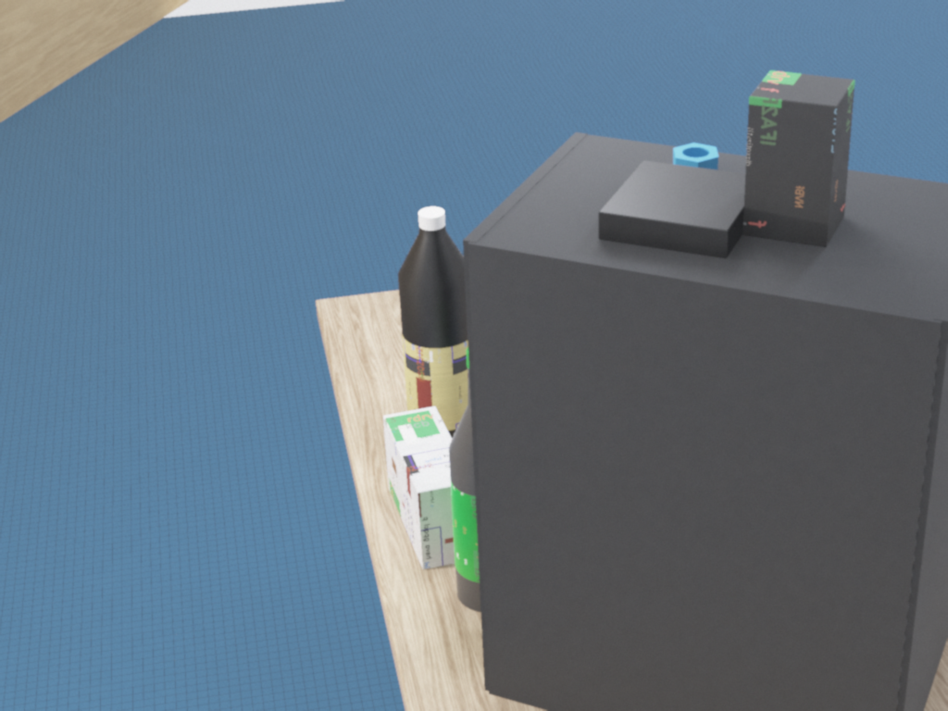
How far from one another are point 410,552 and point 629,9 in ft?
15.302

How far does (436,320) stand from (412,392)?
0.373 ft

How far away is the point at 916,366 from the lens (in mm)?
1252

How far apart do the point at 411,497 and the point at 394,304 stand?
60.6cm

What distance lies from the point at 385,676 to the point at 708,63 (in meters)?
3.283

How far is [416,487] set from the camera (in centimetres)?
176.3

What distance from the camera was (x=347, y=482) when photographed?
348.8 centimetres

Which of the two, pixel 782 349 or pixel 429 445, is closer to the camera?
pixel 782 349

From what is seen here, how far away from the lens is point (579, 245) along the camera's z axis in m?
1.366

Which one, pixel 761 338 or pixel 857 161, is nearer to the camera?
pixel 761 338

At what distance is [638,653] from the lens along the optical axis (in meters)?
1.515

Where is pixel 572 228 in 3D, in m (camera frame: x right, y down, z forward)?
(0.084, -0.109, 1.397)

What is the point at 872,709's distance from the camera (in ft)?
4.685

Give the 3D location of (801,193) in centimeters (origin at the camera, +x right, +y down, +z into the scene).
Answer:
(26.7, -13.3, 133.0)

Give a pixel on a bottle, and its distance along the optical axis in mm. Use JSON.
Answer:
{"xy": [434, 321], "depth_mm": 1905}

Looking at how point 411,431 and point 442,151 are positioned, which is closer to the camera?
point 411,431

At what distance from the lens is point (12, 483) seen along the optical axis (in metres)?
3.537

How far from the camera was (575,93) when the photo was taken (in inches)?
214.51
